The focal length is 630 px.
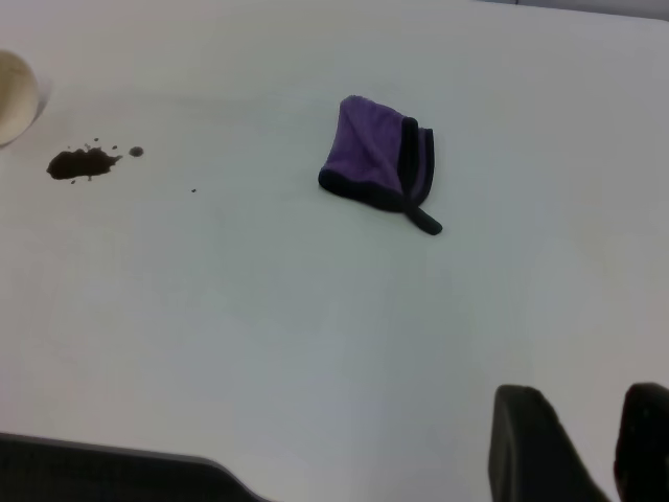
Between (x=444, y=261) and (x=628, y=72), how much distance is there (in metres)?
0.329

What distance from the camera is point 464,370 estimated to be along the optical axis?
50.7 centimetres

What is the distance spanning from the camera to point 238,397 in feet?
1.617

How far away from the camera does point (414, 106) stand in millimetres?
662

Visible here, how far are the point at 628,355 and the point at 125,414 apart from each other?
398 millimetres

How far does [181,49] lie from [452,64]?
0.972 ft

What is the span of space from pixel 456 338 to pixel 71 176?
0.384 m

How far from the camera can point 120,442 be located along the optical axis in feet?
1.555

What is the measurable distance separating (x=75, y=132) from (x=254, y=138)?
17.6 centimetres

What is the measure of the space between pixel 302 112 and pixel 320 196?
0.109m

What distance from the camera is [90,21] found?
0.723 m

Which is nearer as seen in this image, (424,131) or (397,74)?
(424,131)

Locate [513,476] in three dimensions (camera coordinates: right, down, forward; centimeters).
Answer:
(2.7, 3.2, 9.3)

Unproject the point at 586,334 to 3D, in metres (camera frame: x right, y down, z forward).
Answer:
(0.212, 0.064, 0.526)

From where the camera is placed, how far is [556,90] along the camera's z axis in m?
0.678

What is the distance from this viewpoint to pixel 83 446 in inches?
18.64

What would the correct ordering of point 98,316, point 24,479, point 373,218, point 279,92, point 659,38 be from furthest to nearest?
point 659,38 > point 279,92 > point 373,218 > point 98,316 > point 24,479

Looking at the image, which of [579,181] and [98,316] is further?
[579,181]

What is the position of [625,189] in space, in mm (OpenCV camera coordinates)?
(281, -63, 608)

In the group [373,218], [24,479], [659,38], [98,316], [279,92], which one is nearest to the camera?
[24,479]

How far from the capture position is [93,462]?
46.7 centimetres

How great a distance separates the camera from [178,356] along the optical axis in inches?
20.11

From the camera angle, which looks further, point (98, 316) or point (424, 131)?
point (424, 131)
